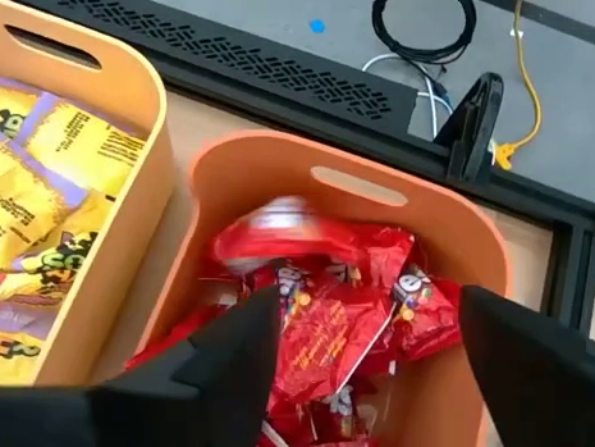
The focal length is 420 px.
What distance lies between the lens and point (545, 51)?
1.295 metres

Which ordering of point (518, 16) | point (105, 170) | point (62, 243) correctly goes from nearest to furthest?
point (62, 243), point (105, 170), point (518, 16)

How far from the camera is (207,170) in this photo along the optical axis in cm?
18.5

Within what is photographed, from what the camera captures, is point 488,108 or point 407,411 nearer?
point 407,411

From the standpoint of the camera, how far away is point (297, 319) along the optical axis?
0.579 feet

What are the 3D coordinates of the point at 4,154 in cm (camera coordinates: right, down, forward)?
(-14.0, -3.3, 21.1)

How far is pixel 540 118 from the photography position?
4.026 feet

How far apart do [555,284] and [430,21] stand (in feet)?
4.088

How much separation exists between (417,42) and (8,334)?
1.305m

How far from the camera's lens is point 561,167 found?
3.890 ft

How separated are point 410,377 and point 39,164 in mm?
217

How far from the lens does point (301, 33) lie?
1.282m

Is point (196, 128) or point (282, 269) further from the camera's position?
point (196, 128)

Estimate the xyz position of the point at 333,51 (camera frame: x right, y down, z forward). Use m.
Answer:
(0.112, -0.528, 1.269)

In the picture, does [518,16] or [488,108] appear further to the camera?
[518,16]

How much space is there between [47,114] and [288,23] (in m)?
1.206

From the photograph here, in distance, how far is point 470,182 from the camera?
0.779ft

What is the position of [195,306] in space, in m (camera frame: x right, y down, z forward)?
(-0.052, 0.043, 0.219)

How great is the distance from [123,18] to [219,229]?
1.745 ft

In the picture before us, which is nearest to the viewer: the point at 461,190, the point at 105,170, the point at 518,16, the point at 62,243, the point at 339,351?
the point at 339,351

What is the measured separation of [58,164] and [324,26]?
1.239 metres

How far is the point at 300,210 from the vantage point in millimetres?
205

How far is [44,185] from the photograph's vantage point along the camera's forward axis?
215 millimetres
